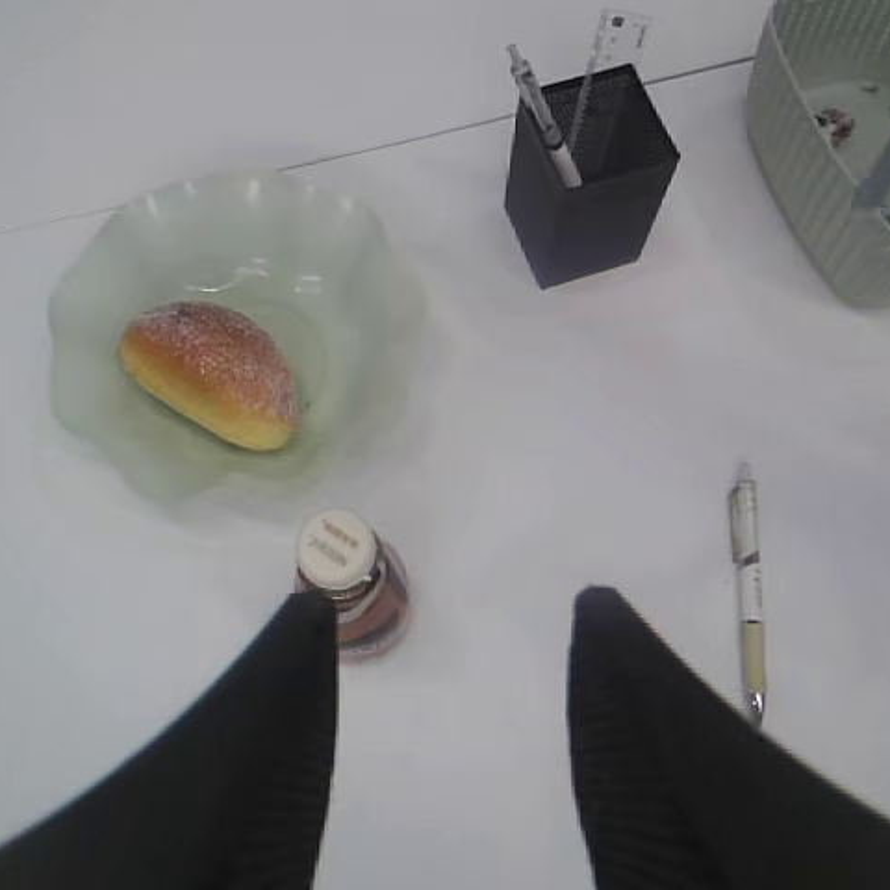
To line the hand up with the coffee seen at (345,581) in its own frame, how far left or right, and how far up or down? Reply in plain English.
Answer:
Move 1.6 inches left and 4.8 inches down.
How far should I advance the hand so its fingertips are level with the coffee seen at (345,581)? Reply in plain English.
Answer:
8.6 inches from the fingertips.
